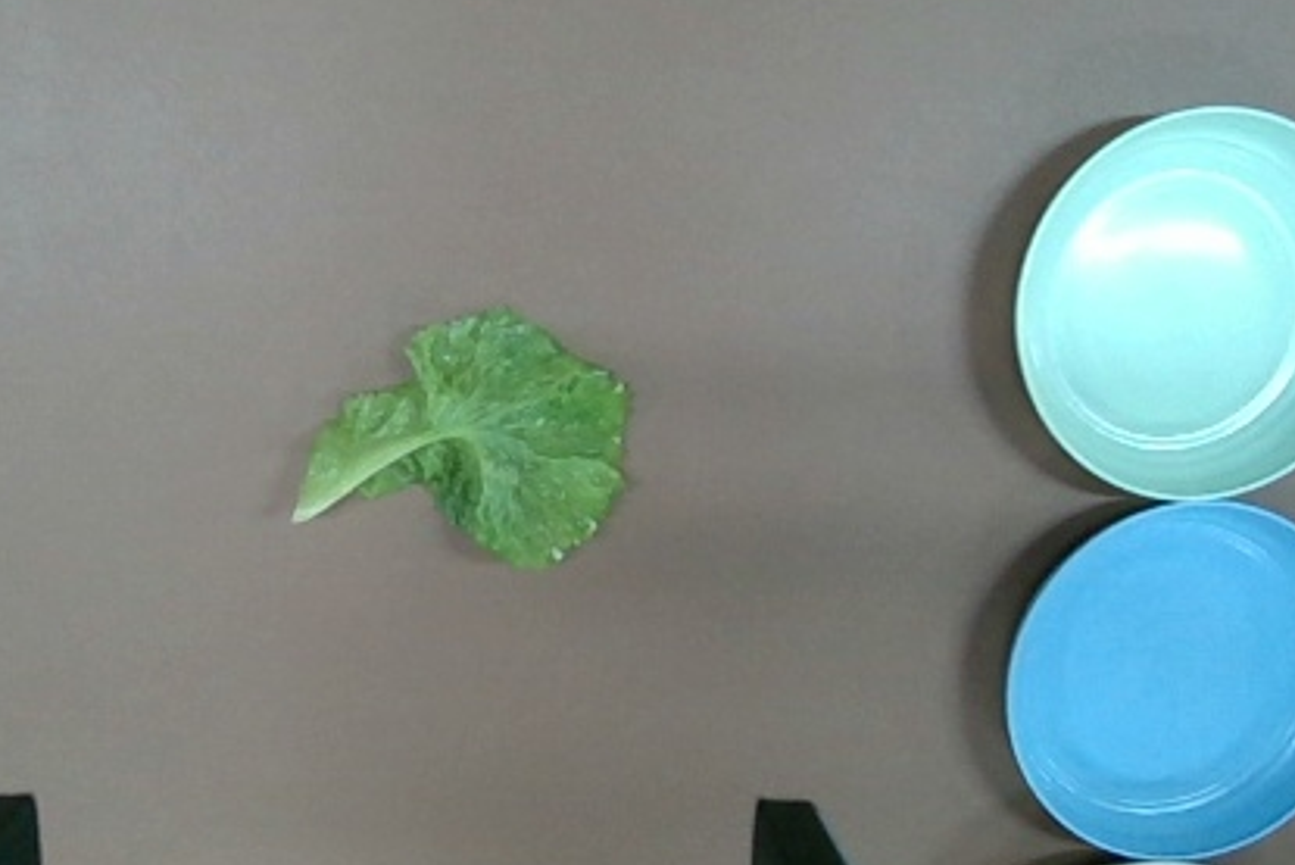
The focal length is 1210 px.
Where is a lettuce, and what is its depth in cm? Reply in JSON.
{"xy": [507, 423], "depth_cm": 59.9}
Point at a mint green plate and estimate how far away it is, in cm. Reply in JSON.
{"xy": [1206, 288], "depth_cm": 62.0}
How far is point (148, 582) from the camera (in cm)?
61.8
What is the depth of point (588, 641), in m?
0.64
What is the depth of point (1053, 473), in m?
0.64
